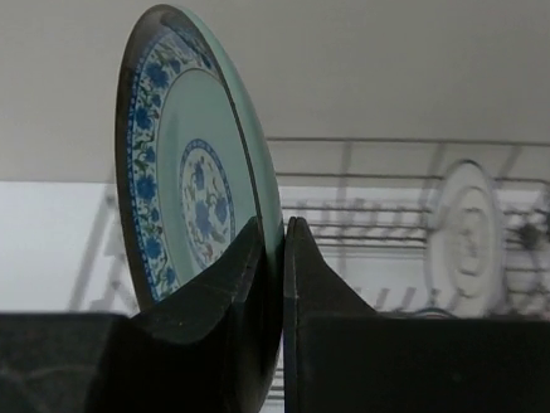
> Distance from the teal plate seen at x=184, y=169 to the white plate seen at x=466, y=219? Measure in m. Answer in JSON.
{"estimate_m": 0.412}
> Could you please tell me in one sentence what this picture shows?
A dark gripper is holding a pale plate with a blue floral pattern, with a blurry wire rack and another plate in the background.
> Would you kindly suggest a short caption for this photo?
Gripper holding a floral plate near a rack
> What's the spatial distance between the surface at x=349, y=190 and the rack seen at x=374, y=204? Measure in m. Answer in JSON.
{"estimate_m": 0.039}
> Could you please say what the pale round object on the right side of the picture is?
It looks like a white plate standing upright in a wire rack.
